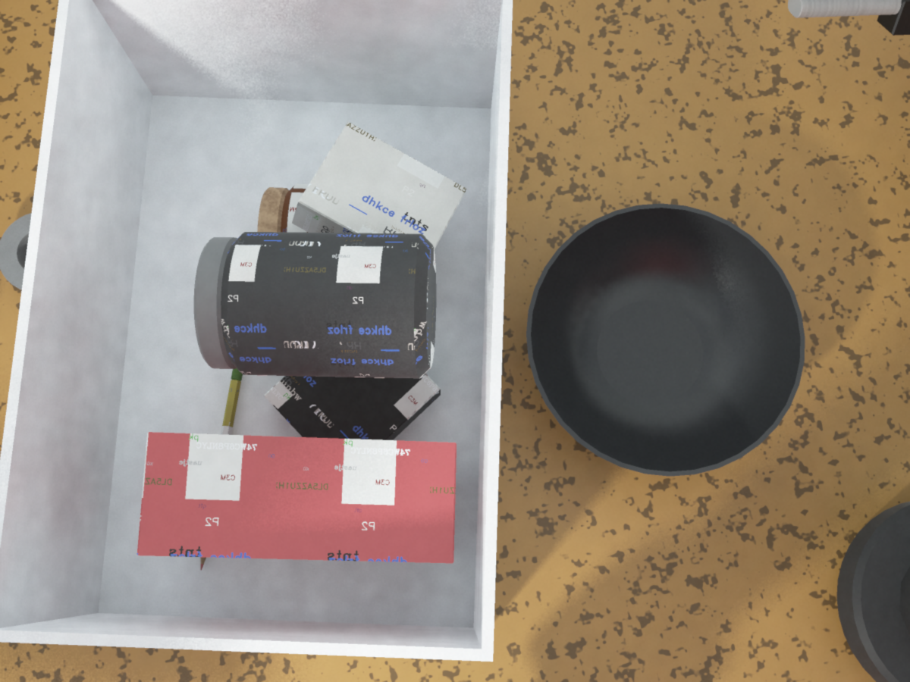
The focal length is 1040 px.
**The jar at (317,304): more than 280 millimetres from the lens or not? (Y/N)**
Y

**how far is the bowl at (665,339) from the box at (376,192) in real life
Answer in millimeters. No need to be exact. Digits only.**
235

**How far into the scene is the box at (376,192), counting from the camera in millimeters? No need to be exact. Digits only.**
633

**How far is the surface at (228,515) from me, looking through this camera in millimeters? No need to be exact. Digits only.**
576

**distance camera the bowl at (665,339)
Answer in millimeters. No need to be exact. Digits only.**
730

